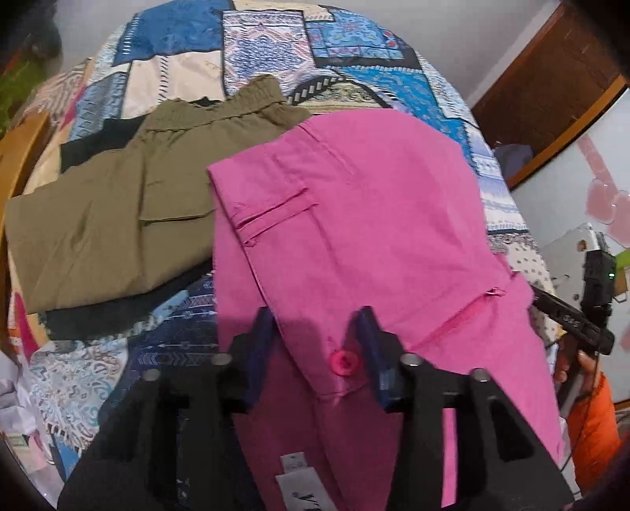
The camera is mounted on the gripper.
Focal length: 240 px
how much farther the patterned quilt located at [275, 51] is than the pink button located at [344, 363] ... 22.6 centimeters
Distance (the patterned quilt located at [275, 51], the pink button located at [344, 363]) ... 49.0 centimeters
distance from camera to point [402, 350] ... 8.1 centimeters
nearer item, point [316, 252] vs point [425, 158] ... Point [316, 252]
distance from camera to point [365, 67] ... 36.3 centimeters
